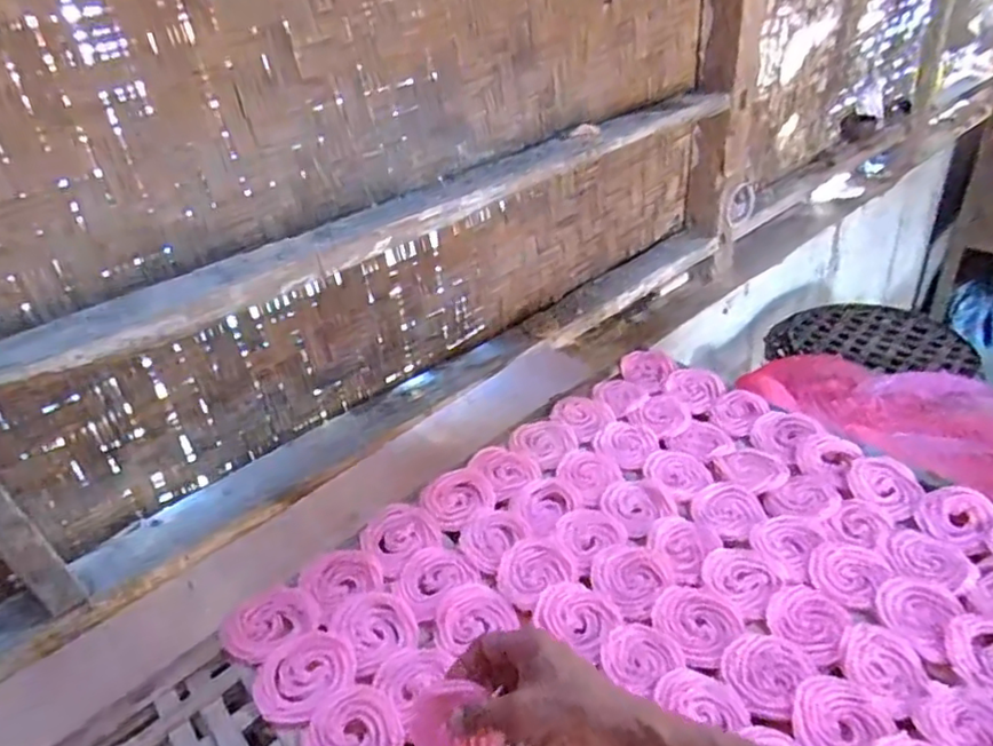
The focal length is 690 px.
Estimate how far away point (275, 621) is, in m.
0.602
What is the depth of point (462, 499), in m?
0.719
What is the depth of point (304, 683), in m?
0.564
